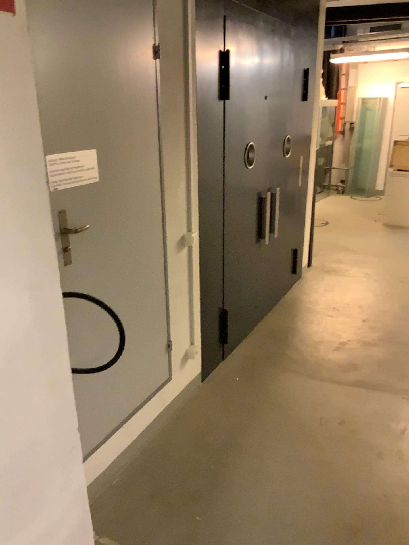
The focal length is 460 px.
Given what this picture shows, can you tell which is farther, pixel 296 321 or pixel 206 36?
pixel 296 321

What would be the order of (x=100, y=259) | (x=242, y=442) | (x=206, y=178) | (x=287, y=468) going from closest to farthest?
(x=100, y=259), (x=287, y=468), (x=242, y=442), (x=206, y=178)

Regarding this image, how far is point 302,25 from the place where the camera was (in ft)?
13.6

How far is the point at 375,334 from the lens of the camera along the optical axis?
3.99m

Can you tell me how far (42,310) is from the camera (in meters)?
1.13

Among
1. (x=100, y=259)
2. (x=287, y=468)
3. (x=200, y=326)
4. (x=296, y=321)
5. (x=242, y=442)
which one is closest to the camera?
(x=100, y=259)

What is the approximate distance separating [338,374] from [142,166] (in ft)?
7.08

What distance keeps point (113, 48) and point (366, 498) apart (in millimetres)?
2446

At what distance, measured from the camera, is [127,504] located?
2.28 meters

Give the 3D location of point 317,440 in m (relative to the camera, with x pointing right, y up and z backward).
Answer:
(0.68, -1.04, -2.71)

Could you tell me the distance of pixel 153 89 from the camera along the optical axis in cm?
225

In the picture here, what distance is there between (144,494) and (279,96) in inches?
126

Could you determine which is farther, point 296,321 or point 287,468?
point 296,321

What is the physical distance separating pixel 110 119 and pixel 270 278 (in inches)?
107

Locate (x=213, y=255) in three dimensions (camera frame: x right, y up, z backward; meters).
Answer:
(0.07, 0.08, -3.21)

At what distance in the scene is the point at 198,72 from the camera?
2.63m

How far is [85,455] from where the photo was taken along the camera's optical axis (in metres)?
2.24

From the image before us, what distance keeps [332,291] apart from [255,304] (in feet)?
4.12

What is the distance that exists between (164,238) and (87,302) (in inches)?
27.4

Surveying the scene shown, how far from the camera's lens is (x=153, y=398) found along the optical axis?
2.75 metres

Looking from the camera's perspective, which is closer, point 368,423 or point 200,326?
point 368,423

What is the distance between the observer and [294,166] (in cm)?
464

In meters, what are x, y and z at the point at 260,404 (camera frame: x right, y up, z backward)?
(0.38, -0.92, -3.05)
